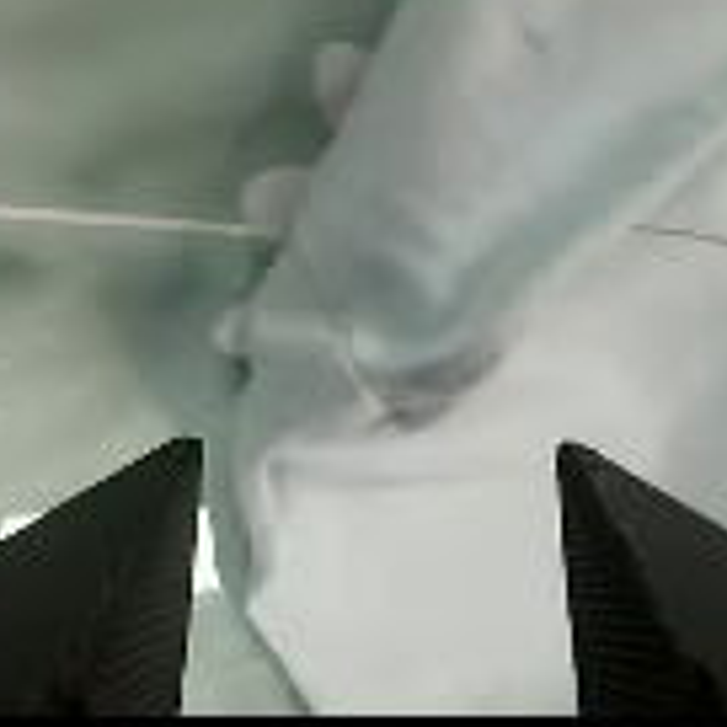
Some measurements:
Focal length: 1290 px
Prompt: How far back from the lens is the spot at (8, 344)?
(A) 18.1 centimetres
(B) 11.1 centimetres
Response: A

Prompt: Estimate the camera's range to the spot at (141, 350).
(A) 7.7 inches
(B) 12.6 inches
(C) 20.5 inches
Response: A

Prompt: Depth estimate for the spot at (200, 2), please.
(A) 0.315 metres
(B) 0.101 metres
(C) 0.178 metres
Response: C

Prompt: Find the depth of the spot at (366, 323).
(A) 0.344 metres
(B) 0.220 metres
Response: B

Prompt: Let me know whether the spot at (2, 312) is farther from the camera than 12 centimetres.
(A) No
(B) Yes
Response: B

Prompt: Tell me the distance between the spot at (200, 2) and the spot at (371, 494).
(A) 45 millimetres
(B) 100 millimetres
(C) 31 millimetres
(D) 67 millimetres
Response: B

